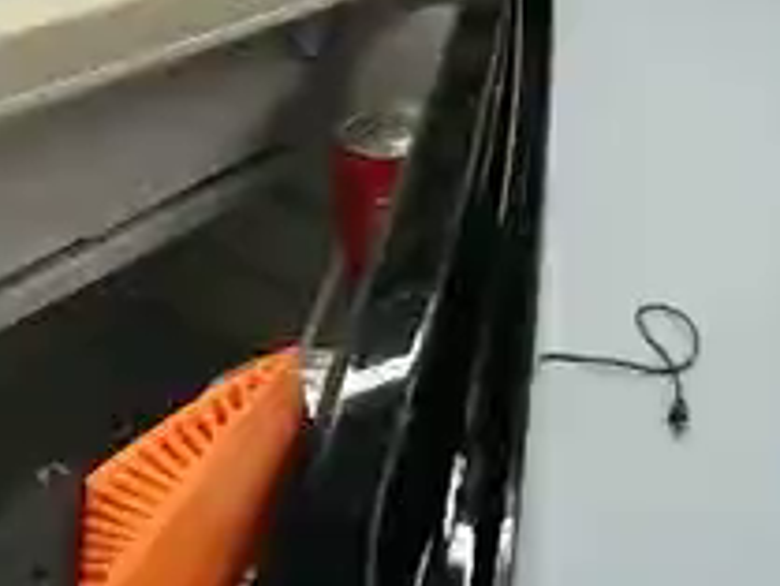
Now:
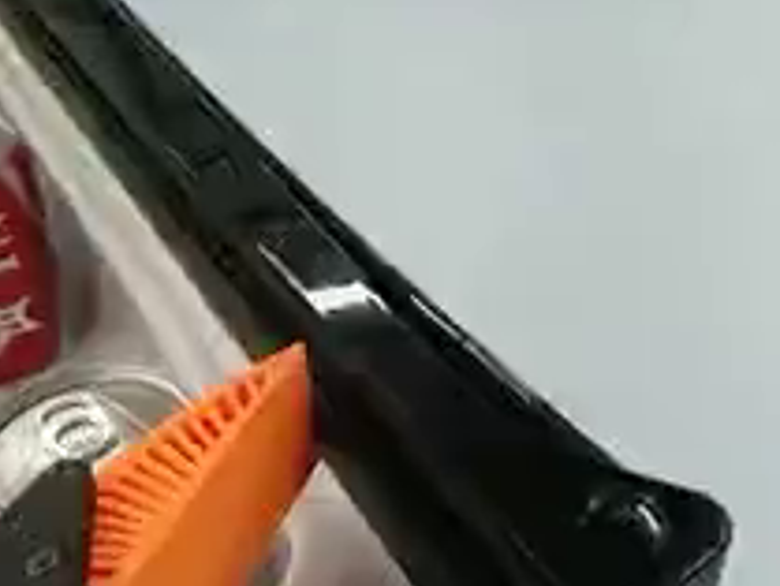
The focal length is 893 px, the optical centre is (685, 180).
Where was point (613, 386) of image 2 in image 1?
out of view
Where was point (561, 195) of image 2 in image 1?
out of view
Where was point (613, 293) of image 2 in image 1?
out of view
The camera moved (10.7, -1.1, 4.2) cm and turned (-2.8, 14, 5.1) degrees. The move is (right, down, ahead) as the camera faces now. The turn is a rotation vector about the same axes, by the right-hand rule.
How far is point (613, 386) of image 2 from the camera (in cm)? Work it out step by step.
Match in image 1: out of view, so can't triangulate
Depth ≈ 133.1 cm
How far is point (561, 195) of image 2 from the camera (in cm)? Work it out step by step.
Match in image 1: out of view, so can't triangulate
Depth ≈ 176.5 cm
